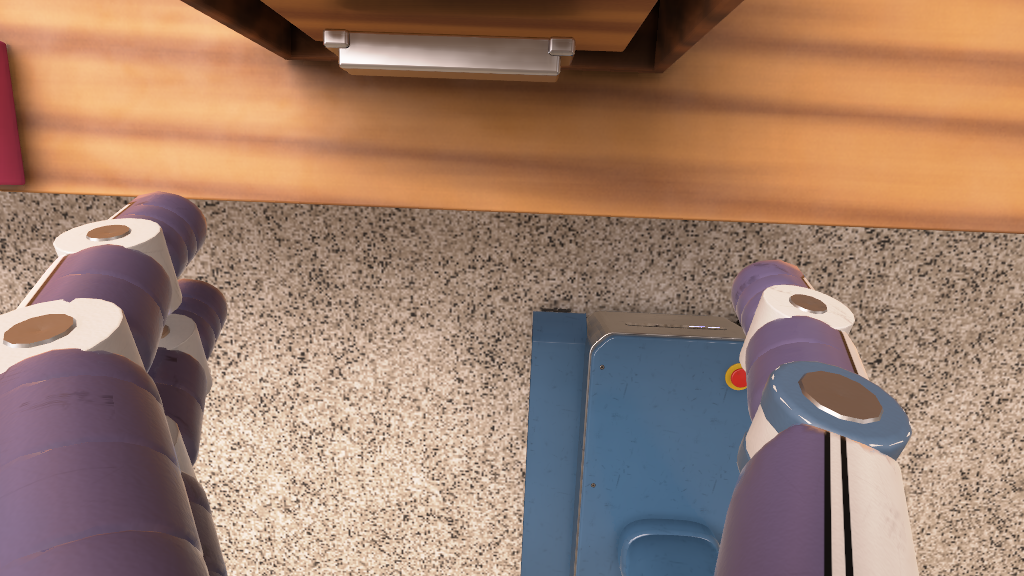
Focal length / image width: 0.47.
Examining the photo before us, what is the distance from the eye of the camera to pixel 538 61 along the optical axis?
8.62 inches

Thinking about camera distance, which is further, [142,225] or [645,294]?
[645,294]

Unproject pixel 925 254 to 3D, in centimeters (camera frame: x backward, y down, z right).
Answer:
(-105.3, -7.1, 88.1)

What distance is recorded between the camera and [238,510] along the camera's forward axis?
1.214 meters

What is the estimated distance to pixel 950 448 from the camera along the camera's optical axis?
113.2 cm

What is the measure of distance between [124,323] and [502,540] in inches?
50.97

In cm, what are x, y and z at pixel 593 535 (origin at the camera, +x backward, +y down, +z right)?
(-89.5, 44.9, 14.8)

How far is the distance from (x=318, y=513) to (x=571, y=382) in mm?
753

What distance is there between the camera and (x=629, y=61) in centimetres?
30.2

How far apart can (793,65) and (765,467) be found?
320mm

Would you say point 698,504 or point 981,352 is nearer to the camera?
point 698,504

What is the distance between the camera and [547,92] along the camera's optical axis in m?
0.314

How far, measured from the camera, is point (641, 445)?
864mm

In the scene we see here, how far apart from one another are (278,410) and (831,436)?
1.270 m

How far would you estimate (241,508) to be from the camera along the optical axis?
1213 mm

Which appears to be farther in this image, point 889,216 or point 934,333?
point 934,333

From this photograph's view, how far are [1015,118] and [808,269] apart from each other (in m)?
0.826

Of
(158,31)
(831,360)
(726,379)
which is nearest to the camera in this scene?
(831,360)

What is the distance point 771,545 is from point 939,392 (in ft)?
4.647

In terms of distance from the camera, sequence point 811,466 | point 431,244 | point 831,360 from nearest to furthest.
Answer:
point 811,466
point 831,360
point 431,244

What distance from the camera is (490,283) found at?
1091mm

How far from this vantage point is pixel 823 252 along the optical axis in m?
1.058

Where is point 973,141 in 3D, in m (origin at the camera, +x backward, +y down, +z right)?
(-0.312, -0.093, 0.292)
